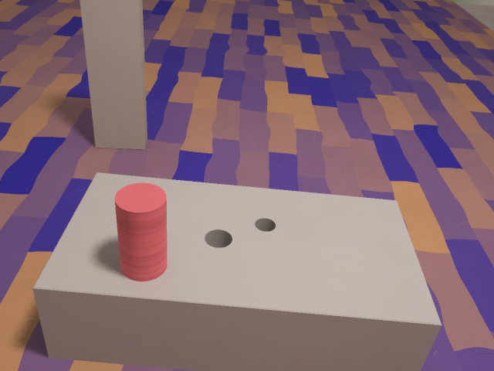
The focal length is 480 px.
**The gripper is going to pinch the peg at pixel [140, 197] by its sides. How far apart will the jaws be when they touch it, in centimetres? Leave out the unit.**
2.3

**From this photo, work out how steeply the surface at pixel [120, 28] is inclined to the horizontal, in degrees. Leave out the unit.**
90

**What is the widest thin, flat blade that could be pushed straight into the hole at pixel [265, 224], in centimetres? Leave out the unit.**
1.2

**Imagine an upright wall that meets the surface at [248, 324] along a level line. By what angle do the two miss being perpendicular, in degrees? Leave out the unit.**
90

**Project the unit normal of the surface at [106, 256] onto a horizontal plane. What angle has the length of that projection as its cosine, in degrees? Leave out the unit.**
90

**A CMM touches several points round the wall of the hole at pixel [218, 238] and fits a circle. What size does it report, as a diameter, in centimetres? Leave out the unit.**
1.5

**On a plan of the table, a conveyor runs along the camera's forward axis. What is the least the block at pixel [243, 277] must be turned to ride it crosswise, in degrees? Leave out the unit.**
2

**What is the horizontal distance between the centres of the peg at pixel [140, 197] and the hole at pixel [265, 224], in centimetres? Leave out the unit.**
7.3

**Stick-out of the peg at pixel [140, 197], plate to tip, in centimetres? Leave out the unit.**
4.2

